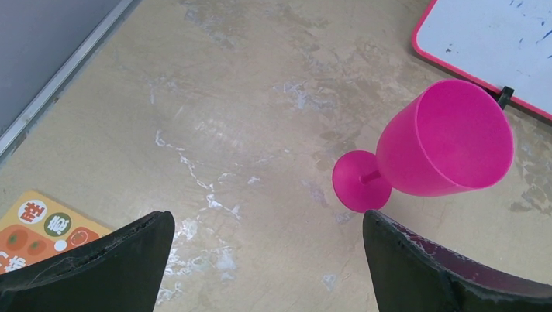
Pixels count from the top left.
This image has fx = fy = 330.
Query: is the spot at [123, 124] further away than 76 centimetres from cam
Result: No
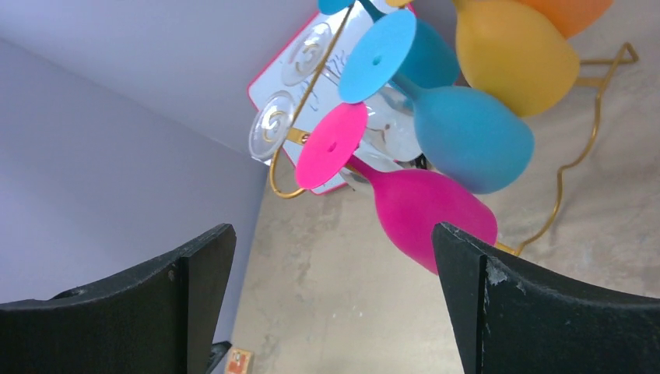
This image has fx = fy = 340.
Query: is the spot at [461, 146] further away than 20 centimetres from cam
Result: Yes
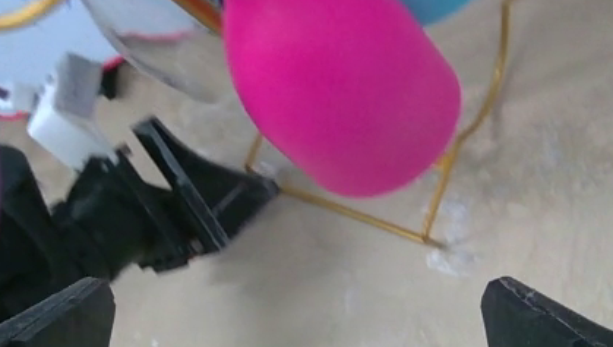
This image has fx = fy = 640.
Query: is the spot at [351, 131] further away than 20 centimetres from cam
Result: Yes
